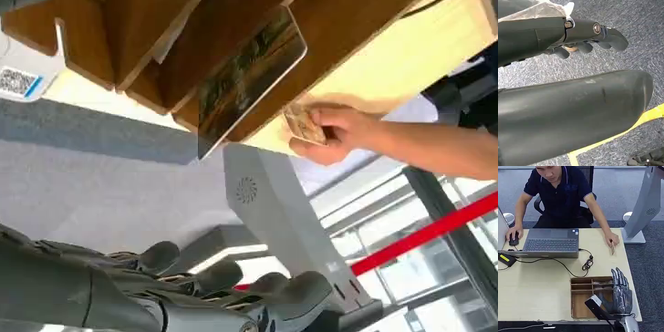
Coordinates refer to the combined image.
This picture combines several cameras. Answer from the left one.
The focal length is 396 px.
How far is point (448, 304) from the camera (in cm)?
310.1
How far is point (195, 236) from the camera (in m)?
3.39
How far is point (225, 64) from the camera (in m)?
0.16
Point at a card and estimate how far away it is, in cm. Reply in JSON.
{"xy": [251, 75], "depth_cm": 13.6}
